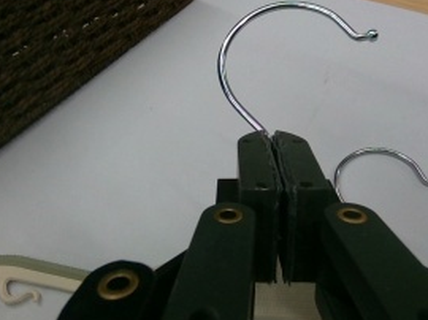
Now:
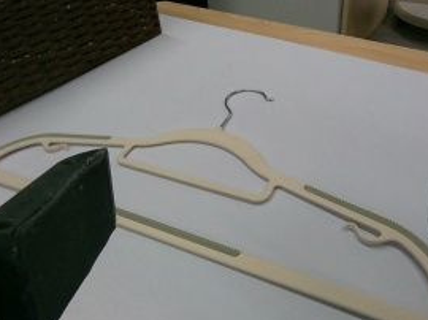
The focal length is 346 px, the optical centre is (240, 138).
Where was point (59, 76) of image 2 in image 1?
[30, 109]
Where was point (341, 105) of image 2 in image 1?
out of view
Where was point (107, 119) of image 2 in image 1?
[109, 217]
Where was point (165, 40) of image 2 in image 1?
[203, 14]
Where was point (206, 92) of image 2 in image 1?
hidden
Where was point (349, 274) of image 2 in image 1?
out of view
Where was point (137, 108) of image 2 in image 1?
[162, 189]
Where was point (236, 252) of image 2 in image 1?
out of view
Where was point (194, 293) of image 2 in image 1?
out of view
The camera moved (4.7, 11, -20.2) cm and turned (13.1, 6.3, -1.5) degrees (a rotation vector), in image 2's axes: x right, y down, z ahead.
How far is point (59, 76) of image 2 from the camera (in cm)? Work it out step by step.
Match in image 1: (30, 109)
Lens distortion: small
With the camera's turn undone = (30, 109) rotated by (-13.1, -6.3, 1.5) degrees = (-28, 183)
Parallax in y = 183 - 76 = 107 px
Pixels from centre = 183 - 138 = 45 px
Depth = (focal length * move down - pixels from centre * move ahead) / parallax = (346 * 11 - 45 * (-20.2)) / 107 = (3806 - (-909)) / 107 = 4715 / 107 = 44.1 cm
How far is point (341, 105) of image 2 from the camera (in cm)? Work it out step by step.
Match in image 1: out of view, so can't triangulate
Estimated depth ≈ 36.1 cm
